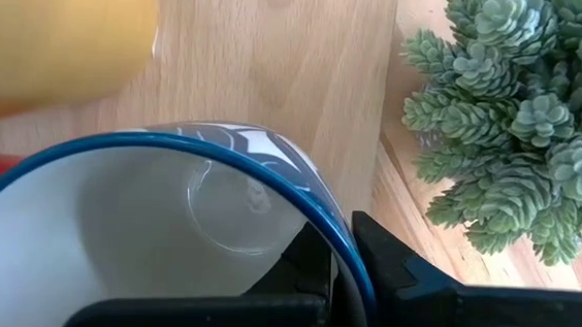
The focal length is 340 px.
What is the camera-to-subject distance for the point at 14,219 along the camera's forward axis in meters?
0.08

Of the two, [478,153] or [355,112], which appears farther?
[355,112]

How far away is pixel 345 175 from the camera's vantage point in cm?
18.4

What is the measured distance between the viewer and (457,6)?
0.15 metres

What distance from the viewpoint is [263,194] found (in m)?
0.15

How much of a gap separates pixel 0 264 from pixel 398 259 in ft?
0.31

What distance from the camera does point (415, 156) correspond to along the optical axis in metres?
0.23

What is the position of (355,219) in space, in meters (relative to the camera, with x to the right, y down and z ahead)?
(0.019, 0.017, 0.098)

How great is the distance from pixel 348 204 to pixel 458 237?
0.12 metres

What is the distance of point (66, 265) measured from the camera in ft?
0.33

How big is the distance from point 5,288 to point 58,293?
0.01 m

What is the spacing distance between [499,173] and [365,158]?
0.07 m

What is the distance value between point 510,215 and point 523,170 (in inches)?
0.72

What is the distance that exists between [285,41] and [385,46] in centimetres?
5.2

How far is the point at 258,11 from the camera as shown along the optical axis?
0.16 m

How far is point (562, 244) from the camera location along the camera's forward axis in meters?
0.14

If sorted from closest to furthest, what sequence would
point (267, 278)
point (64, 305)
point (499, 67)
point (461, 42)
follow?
point (267, 278) → point (64, 305) → point (499, 67) → point (461, 42)

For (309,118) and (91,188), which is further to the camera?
(309,118)

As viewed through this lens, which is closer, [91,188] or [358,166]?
[91,188]

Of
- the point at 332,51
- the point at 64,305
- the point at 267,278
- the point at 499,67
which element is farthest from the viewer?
the point at 332,51

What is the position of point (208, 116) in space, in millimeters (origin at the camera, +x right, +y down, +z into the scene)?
(-41, -24, 172)

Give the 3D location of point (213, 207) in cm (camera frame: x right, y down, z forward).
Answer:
(-3.4, 2.0, 14.9)

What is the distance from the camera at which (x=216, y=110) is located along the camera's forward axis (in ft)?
0.56
